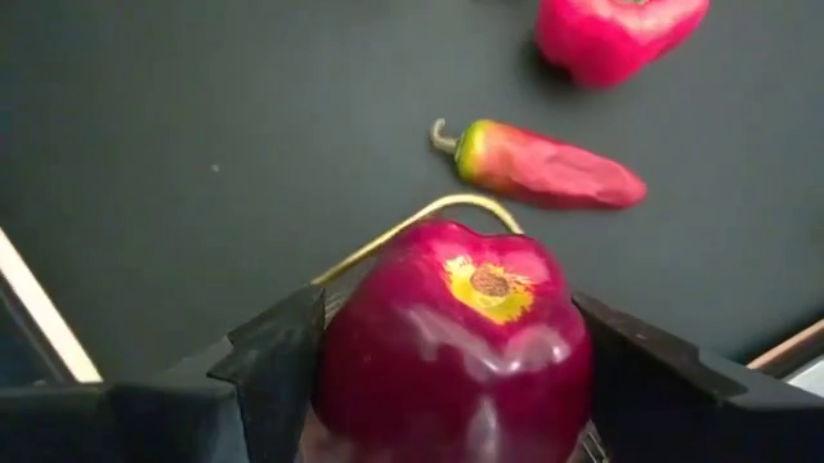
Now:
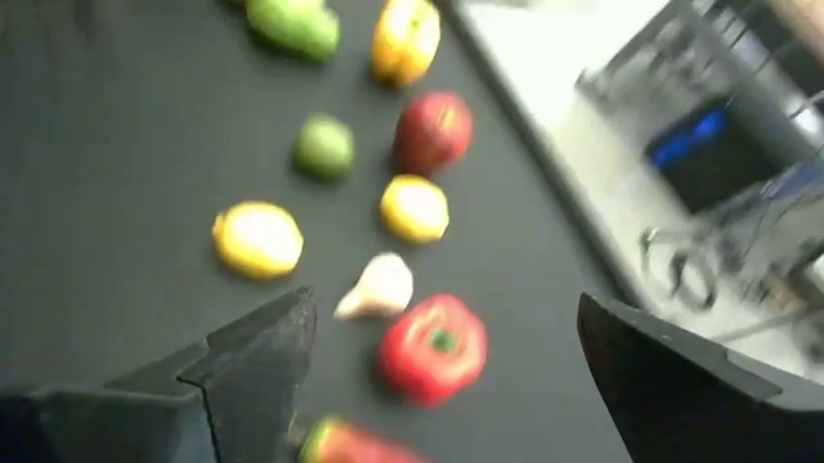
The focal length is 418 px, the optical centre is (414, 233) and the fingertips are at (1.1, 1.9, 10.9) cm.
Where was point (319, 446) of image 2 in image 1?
[473, 149]
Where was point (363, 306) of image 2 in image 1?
out of view
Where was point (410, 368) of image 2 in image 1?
[583, 27]
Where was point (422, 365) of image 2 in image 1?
[601, 17]
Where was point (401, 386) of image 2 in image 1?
[571, 62]
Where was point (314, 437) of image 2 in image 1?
[466, 141]
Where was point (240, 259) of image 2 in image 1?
out of view
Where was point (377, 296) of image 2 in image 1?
out of view
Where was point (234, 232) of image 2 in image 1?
out of view
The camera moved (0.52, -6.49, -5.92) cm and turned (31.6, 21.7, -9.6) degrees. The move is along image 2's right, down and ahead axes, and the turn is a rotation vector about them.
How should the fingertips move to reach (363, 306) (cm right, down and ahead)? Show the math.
Match in image 1: out of view, so can't triangulate
Depth ≈ 36.6 cm
Right of the camera = (x − centre x) × depth ÷ focal length = (363 − 414) × 36.6 ÷ 418 = -4.5 cm
Down from the camera = (y − centre y) × depth ÷ focal length = (306 − 233) × 36.6 ÷ 418 = 6.4 cm
From the fingertips = (right, down, depth) − fingertips = (-4.5, 6.4, 36.6) − (1.1, 1.9, 10.9) = (-5.6, 4.5, 25.7) cm
If I closed now, would that point be between the fingertips? no
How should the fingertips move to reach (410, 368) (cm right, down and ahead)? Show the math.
Match in image 1: (583, 27)
Lens distortion: small
Without the rotation = (583, 27) rotated by (-31.6, -21.7, 9.6) degrees = (415, 293)
Parallax in y = 293 − 368 = -75 px
Pixels from centre = 293 − 233 = 60 px
Depth = (focal length × move down − pixels from centre × move ahead) ÷ parallax = (418 × (-6.49) − 60 × (-5.92)) ÷ (-75) = (-2712.82 − (-355.2)) ÷ (-75) = -2357.62 ÷ (-75) = 31.4 cm
Right of the camera = (x − centre x) × depth ÷ focal length = (410 − 414) × 31.4 ÷ 418 = -0.3 cm
Down from the camera = (y − centre y) × depth ÷ focal length = (368 − 233) × 31.4 ÷ 418 = 10.1 cm
From the fingertips = (right, down, depth) − fingertips = (-0.3, 10.1, 31.4) − (1.1, 1.9, 10.9) = (-1.4, 8.2, 20.5) cm
If I closed now, would that point be between the fingertips? no
